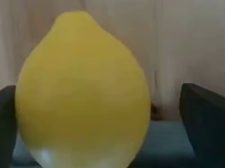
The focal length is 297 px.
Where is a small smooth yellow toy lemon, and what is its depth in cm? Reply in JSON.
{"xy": [83, 100], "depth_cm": 8.7}
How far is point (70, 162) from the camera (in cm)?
8.8
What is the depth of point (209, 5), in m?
0.106
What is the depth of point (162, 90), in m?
0.115
